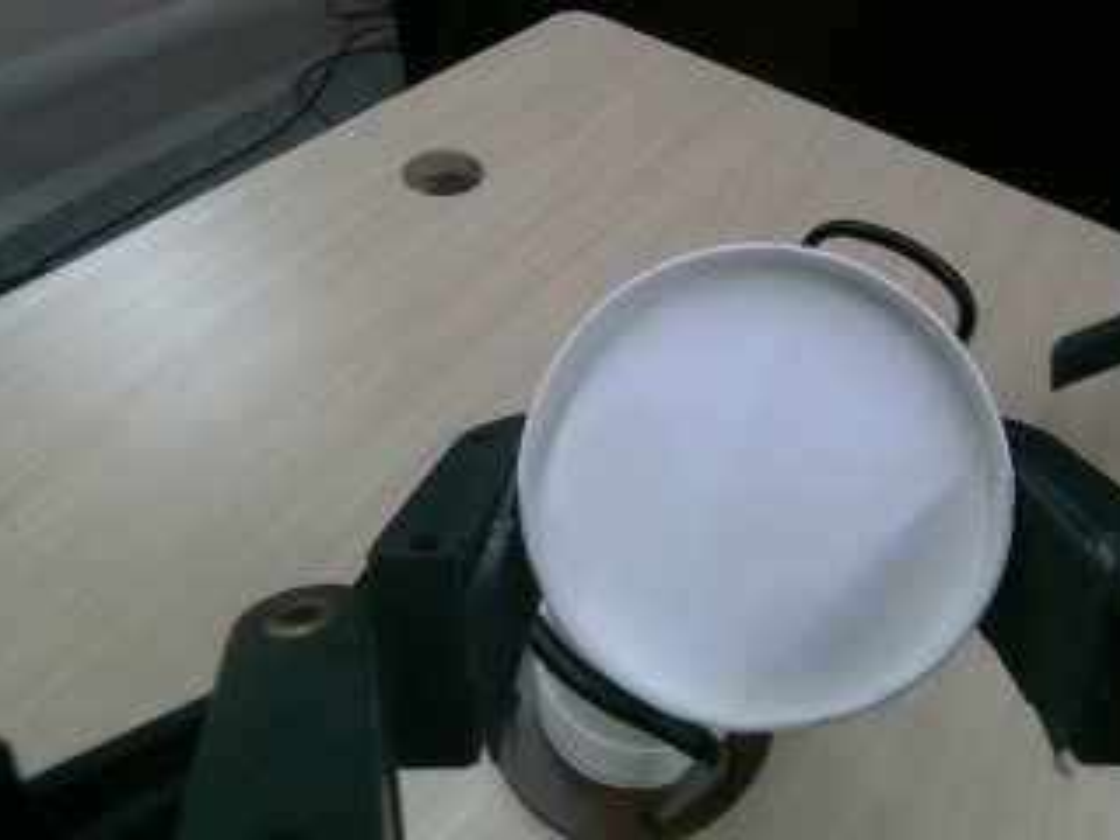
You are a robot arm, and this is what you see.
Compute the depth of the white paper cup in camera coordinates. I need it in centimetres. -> 8.5 centimeters
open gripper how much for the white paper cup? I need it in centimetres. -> 5.3 centimeters
